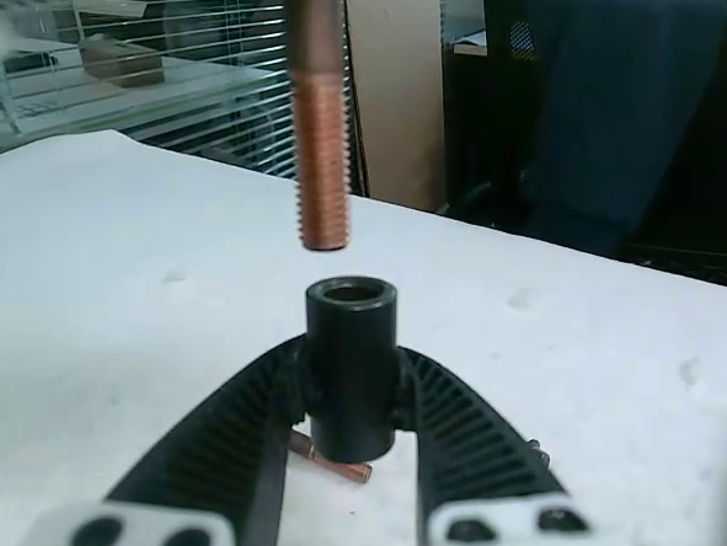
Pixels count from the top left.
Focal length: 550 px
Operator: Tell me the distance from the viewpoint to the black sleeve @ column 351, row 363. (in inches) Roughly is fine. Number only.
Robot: 5
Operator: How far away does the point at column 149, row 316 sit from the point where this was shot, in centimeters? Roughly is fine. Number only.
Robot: 35
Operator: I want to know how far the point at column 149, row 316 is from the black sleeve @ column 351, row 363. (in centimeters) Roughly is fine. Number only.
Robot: 27
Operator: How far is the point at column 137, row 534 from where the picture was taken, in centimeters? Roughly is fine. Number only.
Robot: 7
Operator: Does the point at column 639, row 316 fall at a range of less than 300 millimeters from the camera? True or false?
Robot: False.
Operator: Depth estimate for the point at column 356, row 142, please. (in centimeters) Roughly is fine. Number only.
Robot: 108
